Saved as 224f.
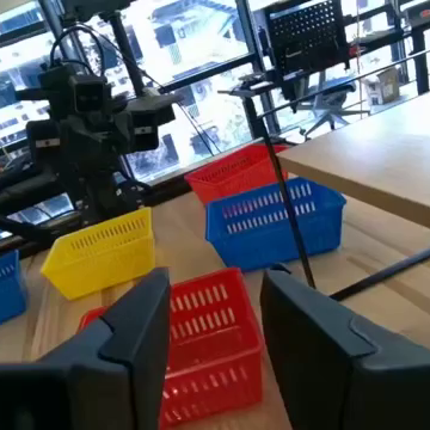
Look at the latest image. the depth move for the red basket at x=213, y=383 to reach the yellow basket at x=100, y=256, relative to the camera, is farther
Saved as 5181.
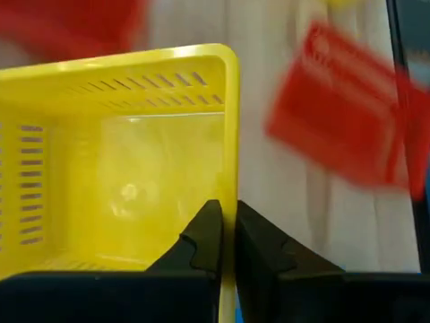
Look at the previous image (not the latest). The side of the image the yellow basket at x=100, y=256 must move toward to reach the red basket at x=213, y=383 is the right.
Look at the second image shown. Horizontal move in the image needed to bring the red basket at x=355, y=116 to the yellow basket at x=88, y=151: left.
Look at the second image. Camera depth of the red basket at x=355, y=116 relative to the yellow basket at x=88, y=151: farther.
